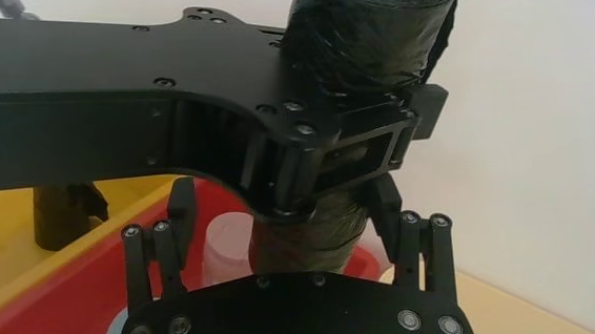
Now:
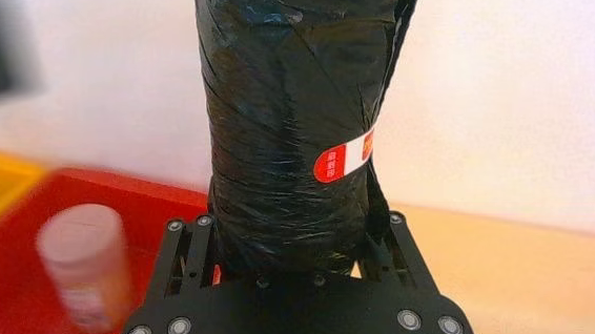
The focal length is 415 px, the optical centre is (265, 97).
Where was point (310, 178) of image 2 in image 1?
moved
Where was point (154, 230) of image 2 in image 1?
hidden
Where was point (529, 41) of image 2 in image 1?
out of view
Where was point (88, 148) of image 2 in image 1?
hidden
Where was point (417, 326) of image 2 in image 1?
on the gripper
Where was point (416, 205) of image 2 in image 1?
[545, 309]
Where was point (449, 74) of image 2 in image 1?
out of view
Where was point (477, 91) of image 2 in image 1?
out of view
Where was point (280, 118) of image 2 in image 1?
moved
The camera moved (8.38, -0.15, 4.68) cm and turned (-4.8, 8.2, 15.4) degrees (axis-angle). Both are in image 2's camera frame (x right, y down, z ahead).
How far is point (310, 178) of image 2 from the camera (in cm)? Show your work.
Match in image 1: it moved, so can't triangulate
Estimated depth ≈ 10.1 cm
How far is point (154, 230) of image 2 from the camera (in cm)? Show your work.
Match in image 1: hidden, so can't triangulate
Estimated depth ≈ 34.2 cm
